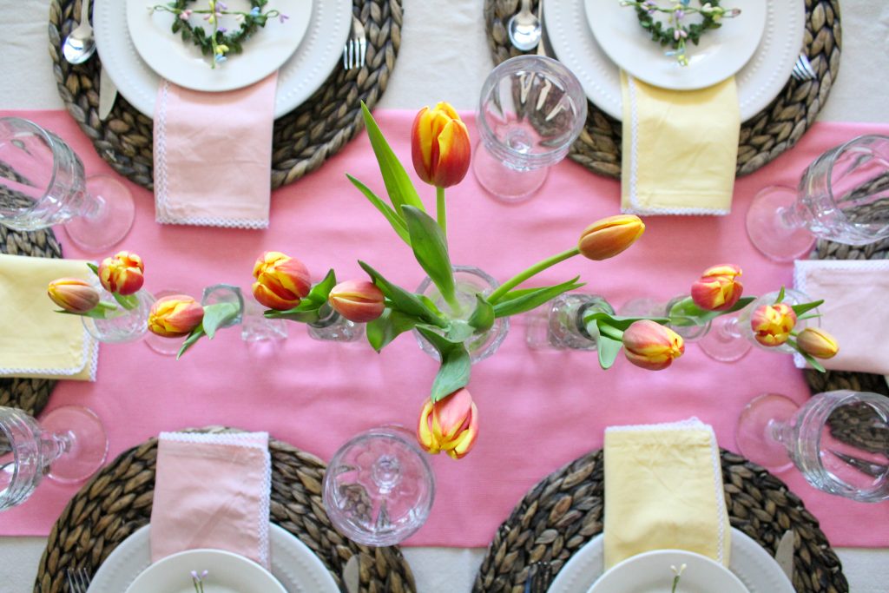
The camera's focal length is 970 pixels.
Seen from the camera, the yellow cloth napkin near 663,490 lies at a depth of 39 inches.
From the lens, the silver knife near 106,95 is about 40 inches away.
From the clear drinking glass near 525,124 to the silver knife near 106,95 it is 17 inches.
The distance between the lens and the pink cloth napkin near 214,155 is 39 inches.
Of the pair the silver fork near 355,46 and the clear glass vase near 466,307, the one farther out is the silver fork.
